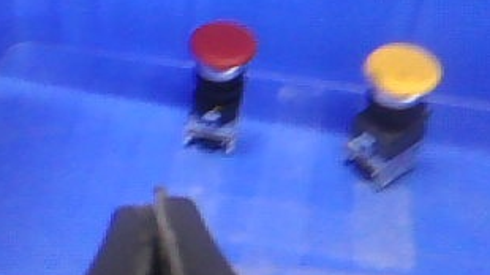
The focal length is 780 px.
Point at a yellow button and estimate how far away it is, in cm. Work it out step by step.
Position in the image: (403, 70)
Edge pixels: (370, 54), (436, 86)
Apparent size = sqrt((436 - 370)**2 + (86 - 54)**2) = 73 px
True size ~ 3.7 cm
Distance from the camera = focal length * true size / apparent size = 780 * 3.7 / 73 = 39.5 cm
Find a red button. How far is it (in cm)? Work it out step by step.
Position in the image: (225, 46)
Edge pixels: (190, 45), (256, 45)
Apparent size = 256 - 190 = 66 px
True size ~ 3.7 cm
Distance from the camera = focal length * true size / apparent size = 780 * 3.7 / 66 = 43.7 cm
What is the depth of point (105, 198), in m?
0.451
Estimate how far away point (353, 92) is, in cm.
51.7
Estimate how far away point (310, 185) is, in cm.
46.0
